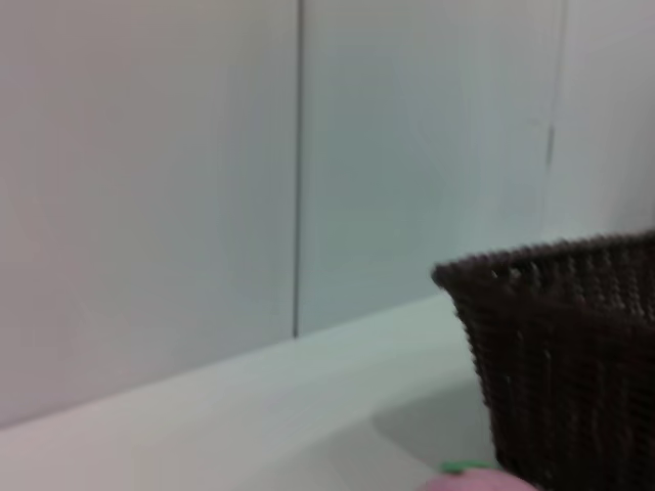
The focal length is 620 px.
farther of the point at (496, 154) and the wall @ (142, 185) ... point at (496, 154)
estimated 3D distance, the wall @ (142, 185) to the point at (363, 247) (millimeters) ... 222
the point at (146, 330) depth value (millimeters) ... 459
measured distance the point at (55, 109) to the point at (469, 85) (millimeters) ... 372
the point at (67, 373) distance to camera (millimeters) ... 428
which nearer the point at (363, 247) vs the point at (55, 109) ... point at (55, 109)
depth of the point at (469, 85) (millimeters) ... 590
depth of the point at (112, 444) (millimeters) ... 400
